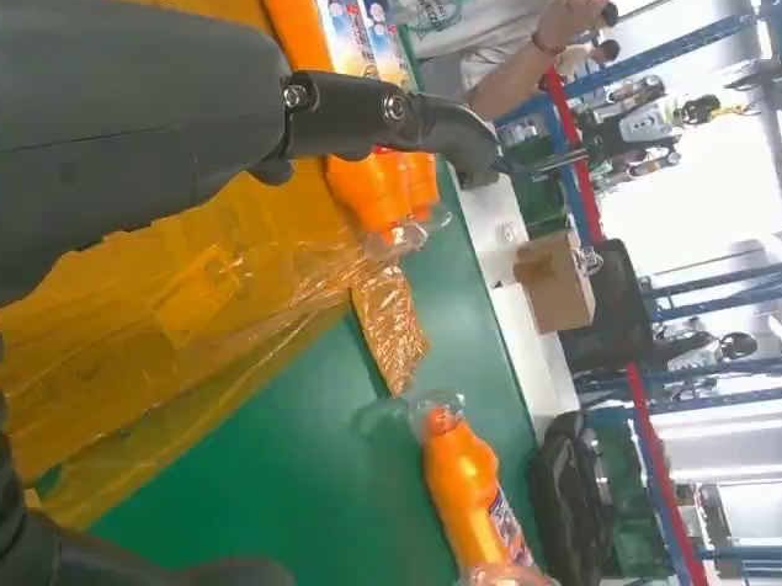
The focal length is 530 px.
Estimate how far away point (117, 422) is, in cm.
26.3
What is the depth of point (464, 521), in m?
0.505
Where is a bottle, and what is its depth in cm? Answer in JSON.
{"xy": [480, 525], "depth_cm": 50.2}
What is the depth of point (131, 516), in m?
0.258
